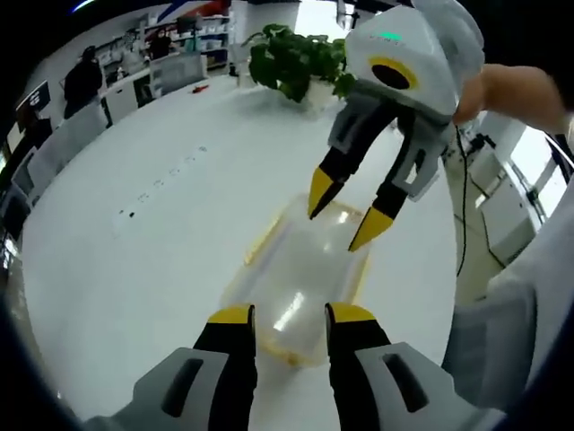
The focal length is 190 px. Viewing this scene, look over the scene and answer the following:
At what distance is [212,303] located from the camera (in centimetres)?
20.1

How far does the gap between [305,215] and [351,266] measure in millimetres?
106

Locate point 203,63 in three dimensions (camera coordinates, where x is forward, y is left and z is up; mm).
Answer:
(1446, 996, 1719)

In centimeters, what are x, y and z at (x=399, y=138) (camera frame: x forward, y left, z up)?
(55.2, -37.9, 27.2)

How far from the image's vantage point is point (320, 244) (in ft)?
0.89

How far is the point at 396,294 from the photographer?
236 millimetres

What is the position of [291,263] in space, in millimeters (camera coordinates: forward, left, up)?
(249, 1, -63)

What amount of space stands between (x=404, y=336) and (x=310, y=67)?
621 millimetres

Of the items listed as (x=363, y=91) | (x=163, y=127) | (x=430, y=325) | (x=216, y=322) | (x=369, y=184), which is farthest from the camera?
(x=163, y=127)

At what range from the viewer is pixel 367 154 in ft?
1.44

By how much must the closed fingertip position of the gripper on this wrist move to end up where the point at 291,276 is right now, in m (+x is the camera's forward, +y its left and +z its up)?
(0.115, -0.003, -0.027)

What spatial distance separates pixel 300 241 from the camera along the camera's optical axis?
271mm

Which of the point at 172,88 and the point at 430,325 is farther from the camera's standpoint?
the point at 172,88

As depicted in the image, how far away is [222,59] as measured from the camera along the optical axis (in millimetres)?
3359

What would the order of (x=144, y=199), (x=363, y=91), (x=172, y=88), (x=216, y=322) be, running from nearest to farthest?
(x=216, y=322), (x=363, y=91), (x=144, y=199), (x=172, y=88)

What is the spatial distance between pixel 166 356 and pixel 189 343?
41 millimetres

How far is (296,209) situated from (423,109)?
23.8 centimetres

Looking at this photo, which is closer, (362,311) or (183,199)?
(362,311)

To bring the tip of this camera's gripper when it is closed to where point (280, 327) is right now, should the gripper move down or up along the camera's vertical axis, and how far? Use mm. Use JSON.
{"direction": "down", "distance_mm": 80}

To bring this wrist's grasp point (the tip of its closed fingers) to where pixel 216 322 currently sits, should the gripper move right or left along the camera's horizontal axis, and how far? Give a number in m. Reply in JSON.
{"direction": "left", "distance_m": 0.034}

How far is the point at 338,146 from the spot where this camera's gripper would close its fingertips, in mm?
118

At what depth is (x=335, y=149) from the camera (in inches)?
5.86

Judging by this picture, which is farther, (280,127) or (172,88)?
(172,88)

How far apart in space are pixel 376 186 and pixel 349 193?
3.05 inches

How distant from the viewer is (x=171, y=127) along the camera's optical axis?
422mm

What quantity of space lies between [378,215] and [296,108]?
0.55m

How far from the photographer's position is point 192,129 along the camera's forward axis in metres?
0.41
